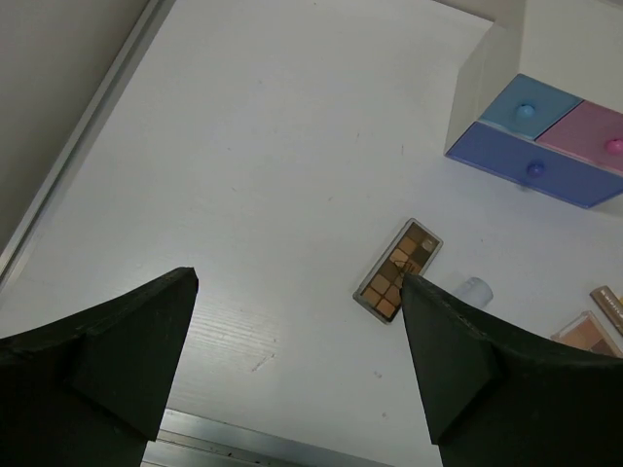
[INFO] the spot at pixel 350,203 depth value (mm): 481
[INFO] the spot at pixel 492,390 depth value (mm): 76
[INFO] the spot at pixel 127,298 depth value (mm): 108
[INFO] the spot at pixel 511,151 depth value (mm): 481
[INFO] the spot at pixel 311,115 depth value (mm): 517
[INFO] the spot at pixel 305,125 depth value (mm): 510
